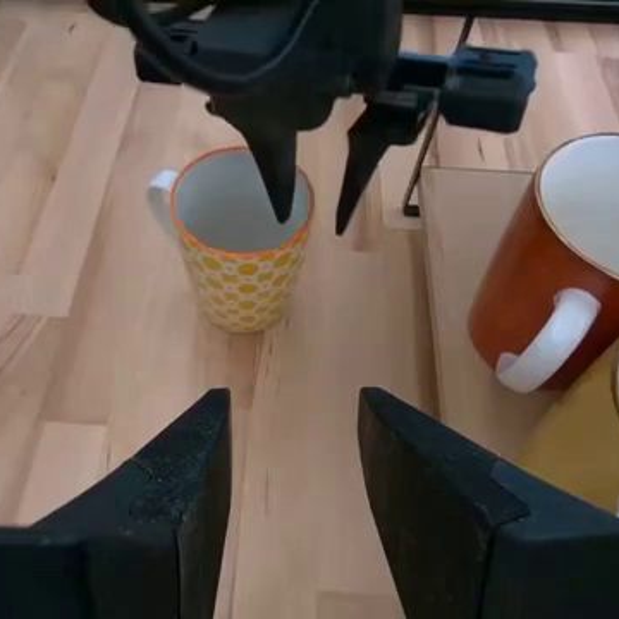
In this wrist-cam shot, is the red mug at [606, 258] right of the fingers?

yes

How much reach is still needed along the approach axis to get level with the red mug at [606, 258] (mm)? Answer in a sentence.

The along-axis distance from the fingertips to the red mug at [606, 258] works out to 129mm.

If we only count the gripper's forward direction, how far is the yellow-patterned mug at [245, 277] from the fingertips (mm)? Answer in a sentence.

Moving straight along its axis, the tool tip reaches the level of the yellow-patterned mug at [245, 277] after 214mm.

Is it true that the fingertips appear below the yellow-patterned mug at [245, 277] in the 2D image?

Yes.

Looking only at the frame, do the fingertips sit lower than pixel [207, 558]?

No.

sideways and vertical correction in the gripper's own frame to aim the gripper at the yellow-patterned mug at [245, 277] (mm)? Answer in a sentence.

In the end effector's frame, pointing the fingers straight at the yellow-patterned mug at [245, 277] calls for a shift of 13mm to the left and 38mm down.

